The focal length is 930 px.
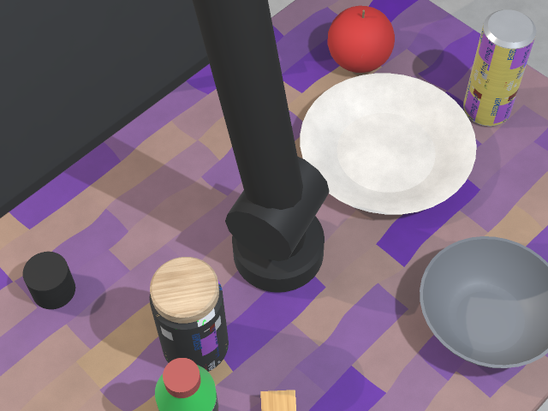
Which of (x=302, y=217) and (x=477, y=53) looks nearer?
(x=302, y=217)

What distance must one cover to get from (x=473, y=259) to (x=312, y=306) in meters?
0.164

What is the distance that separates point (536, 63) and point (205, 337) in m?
1.519

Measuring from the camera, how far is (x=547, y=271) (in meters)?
0.893

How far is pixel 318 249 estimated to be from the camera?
91.4 cm

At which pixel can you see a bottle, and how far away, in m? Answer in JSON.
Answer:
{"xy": [186, 388], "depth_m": 0.751}

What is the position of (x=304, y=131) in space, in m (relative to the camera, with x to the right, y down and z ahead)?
(0.033, -0.080, 1.006)

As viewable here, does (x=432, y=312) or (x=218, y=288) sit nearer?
(x=218, y=288)

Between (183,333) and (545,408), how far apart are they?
1.074 meters

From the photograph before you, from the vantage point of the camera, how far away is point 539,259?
0.896m

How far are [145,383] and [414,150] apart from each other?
1.252ft

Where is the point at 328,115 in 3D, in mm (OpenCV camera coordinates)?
(60, -100, 1030)

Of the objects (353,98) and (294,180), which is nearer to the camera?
(294,180)

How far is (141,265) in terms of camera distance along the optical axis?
0.946 meters

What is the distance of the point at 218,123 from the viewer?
1043 mm

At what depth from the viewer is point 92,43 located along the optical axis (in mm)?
1426

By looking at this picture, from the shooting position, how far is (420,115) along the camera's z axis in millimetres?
1037

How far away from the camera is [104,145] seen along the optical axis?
102.9 cm

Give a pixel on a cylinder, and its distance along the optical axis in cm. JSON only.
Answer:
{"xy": [49, 280], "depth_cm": 89.3}
